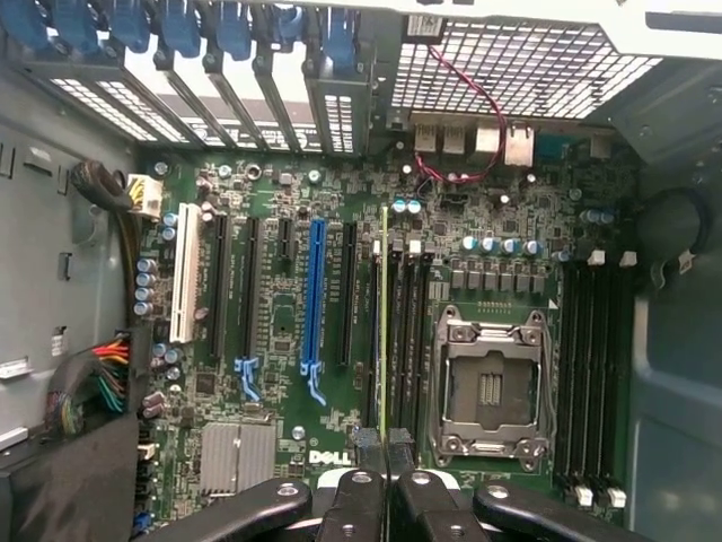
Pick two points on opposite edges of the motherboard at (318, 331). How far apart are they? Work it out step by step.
Physical span ≈ 29.3 cm
Opposite edges: (155, 333), (613, 330)
Apparent span = √((613 − 155)² + (333 − 330)²) = 458 px
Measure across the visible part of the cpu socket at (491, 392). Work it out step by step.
Physical span ≈ 8.3 cm
Opposite edges: (488, 456), (496, 324)
Apparent span = √((496 − 488)² + (456 − 324)²) = 132 px
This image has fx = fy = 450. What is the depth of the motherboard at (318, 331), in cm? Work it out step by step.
Depth = focal length × physical span ÷ apparent span = 450 × 29.3 ÷ 458 = 28.8 cm
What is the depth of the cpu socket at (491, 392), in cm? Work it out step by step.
Depth = focal length × physical span ÷ apparent span = 450 × 8.3 ÷ 132 = 28.3 cm
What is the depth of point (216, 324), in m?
0.28
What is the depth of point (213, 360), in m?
0.28
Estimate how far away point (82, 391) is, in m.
0.25
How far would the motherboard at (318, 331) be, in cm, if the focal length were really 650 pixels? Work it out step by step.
Depth = focal length × physical span ÷ apparent span = 650 × 29.3 ÷ 458 = 41.6 cm
